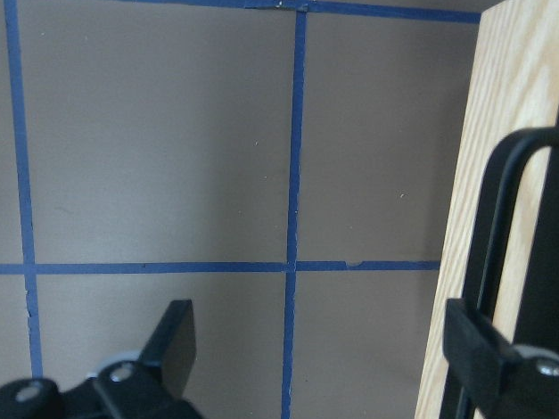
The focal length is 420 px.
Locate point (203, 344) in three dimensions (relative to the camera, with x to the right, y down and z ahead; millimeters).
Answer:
(-73, 131, 405)

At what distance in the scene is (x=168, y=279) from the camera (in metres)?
0.391

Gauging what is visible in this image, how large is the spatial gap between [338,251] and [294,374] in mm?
133

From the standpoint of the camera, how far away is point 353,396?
0.429 meters

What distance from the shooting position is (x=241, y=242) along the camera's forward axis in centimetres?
39.0

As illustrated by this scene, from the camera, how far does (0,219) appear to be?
369 mm

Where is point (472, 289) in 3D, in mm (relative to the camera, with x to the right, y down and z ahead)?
(69, 29, 148)

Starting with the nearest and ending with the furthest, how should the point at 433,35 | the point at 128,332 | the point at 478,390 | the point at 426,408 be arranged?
the point at 478,390, the point at 426,408, the point at 433,35, the point at 128,332

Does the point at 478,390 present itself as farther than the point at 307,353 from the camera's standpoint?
No

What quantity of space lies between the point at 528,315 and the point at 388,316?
0.894 ft

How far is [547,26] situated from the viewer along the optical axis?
229mm

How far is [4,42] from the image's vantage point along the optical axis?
34.4cm

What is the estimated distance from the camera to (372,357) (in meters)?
0.423

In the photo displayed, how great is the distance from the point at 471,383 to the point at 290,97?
29.5cm

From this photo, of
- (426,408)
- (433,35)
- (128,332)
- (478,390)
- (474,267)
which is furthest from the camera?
(128,332)

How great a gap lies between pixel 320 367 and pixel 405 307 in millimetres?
105

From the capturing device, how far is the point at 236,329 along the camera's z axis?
40.5 centimetres

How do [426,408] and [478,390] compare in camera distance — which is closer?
[478,390]

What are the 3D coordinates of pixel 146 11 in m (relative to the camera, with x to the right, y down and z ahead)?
(-0.111, -0.165, 0.349)

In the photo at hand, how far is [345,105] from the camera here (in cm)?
37.5

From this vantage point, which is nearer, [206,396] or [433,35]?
[433,35]

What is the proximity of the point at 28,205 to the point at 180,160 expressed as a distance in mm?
137

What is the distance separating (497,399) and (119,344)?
0.374m
